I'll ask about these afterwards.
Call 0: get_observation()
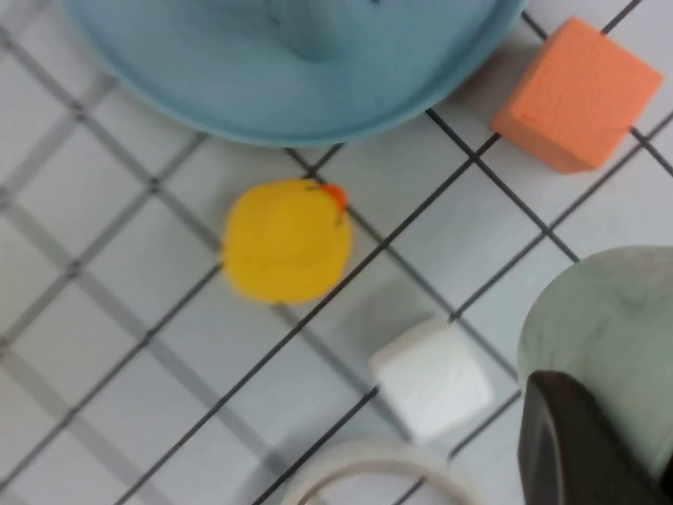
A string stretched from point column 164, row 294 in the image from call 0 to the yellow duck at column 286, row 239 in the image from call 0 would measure 0.067 m.
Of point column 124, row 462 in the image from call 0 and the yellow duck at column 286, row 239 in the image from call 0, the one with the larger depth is point column 124, row 462 in the image from call 0.
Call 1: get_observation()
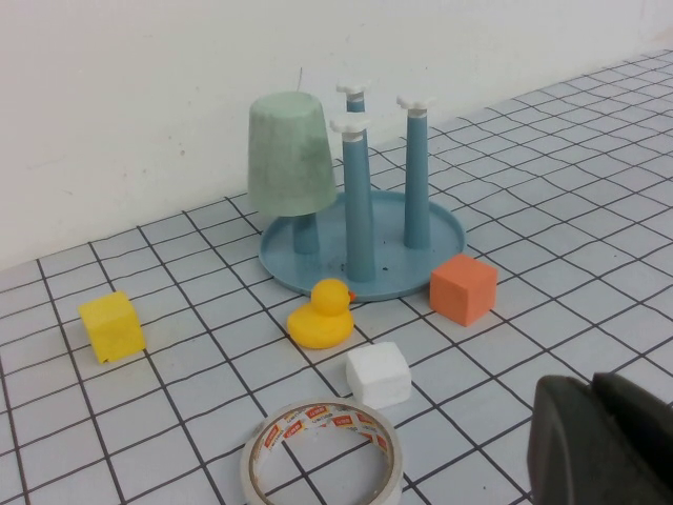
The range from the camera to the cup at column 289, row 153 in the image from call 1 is 0.530 m.
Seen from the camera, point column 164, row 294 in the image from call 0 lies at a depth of 0.271 m.
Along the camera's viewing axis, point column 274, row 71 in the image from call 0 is 0.255 m out.
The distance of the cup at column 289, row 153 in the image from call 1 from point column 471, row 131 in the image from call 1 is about 0.396 m.
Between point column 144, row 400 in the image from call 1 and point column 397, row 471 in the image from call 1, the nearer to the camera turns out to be point column 397, row 471 in the image from call 1.
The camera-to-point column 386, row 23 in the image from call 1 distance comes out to 0.770 m.
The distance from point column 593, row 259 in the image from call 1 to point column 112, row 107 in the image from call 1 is 0.474 m.
